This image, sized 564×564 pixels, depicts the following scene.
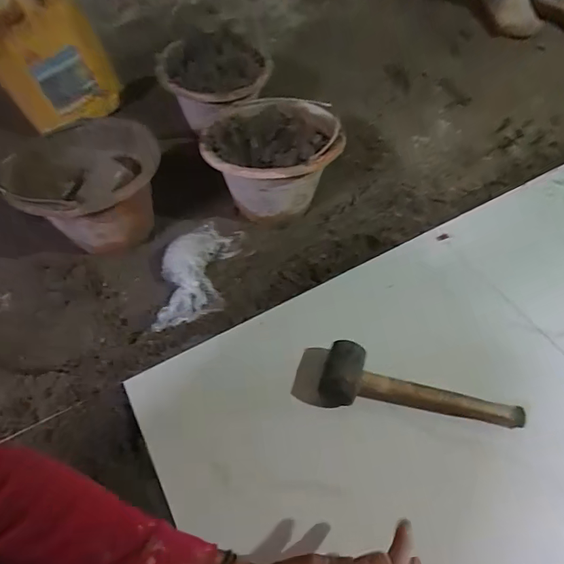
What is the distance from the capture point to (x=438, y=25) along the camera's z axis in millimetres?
1015

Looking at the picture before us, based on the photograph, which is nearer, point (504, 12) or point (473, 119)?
point (473, 119)

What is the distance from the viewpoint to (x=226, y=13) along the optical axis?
1391 mm

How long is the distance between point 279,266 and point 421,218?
12.15 inches

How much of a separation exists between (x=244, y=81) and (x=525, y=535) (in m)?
0.90

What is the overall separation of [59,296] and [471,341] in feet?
2.35

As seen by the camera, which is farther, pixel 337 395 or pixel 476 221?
pixel 476 221

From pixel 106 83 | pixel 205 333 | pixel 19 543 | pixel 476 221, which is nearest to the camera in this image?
pixel 19 543

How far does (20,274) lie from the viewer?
2.535 feet

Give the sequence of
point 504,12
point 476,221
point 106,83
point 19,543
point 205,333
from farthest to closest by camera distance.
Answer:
point 504,12
point 106,83
point 476,221
point 205,333
point 19,543

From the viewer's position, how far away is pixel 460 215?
0.79m

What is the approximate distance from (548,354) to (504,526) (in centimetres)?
25.5

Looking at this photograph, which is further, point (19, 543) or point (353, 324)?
point (353, 324)

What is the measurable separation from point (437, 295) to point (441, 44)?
75.3 cm

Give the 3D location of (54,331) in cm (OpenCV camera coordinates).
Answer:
(-39.1, 8.5, 69.9)

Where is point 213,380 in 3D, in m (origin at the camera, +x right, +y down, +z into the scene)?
(-0.102, 0.147, 0.607)

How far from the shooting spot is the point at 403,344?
0.65m

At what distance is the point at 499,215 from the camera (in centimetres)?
77.0

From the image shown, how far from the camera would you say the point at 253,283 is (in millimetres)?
739

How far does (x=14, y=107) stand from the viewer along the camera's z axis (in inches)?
39.23

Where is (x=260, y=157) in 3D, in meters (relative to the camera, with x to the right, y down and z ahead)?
(-0.042, -0.243, 0.792)

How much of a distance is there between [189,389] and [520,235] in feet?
2.08

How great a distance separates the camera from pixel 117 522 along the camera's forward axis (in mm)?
346
